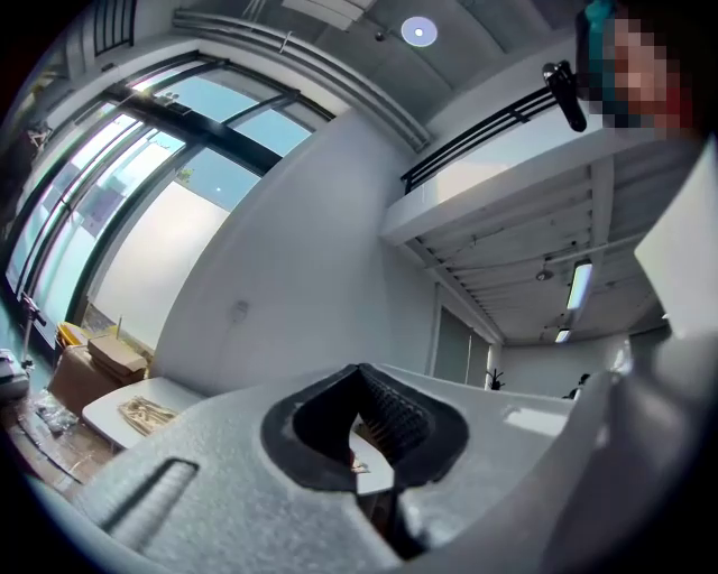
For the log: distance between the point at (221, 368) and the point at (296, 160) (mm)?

distance from the point at (221, 368) to the point at (296, 160) is roughly 1690 mm

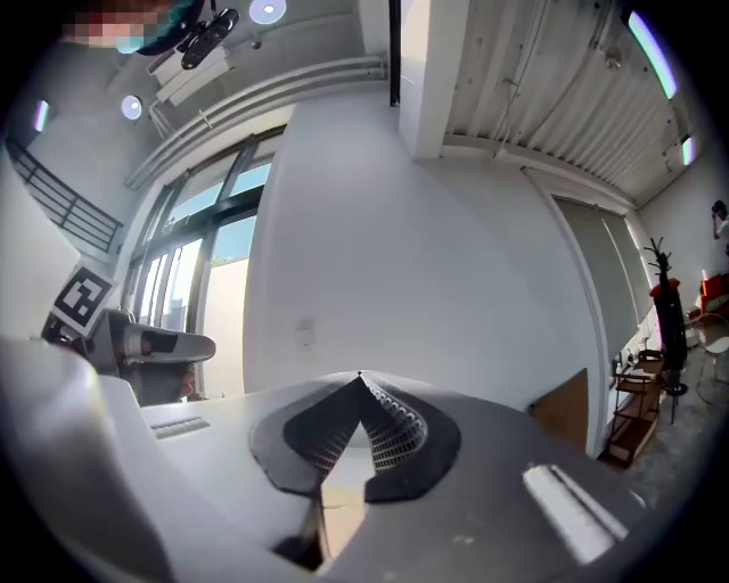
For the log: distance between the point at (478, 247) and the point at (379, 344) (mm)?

distance from the point at (478, 247) to the point at (379, 344) is roughly 767 mm

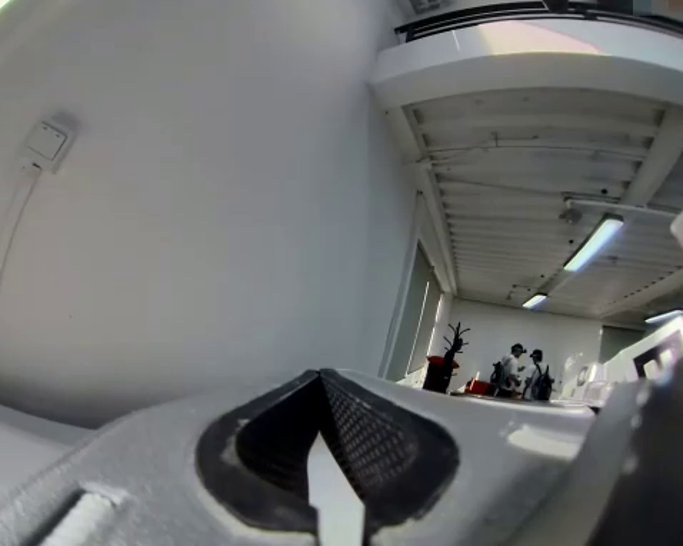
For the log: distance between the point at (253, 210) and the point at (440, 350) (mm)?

distance from the point at (253, 210) to the point at (440, 350) is roughly 5252 mm

